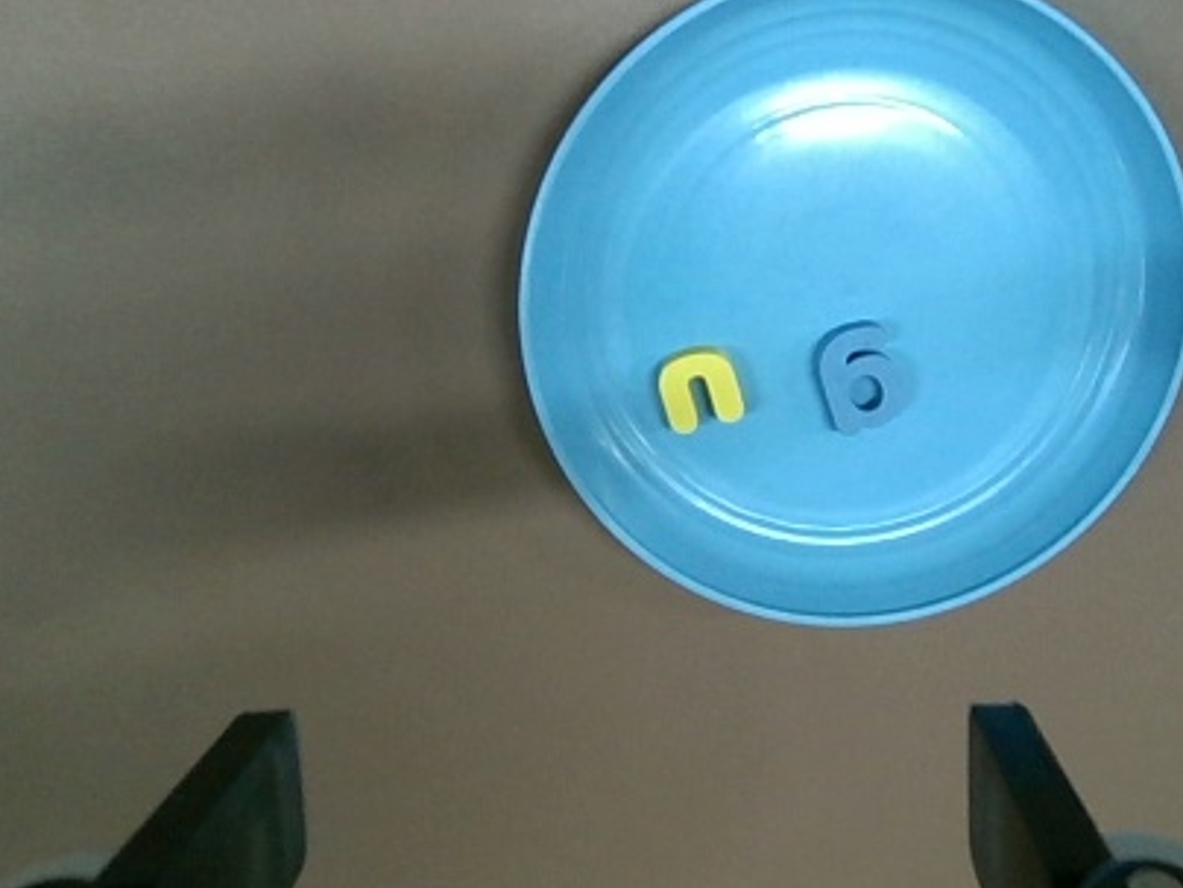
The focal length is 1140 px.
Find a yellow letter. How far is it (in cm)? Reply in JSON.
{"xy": [701, 364], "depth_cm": 34.2}
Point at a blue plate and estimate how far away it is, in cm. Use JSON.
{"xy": [859, 303], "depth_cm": 34.6}
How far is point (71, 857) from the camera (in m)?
0.38
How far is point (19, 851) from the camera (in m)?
0.37
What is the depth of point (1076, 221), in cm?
34.1
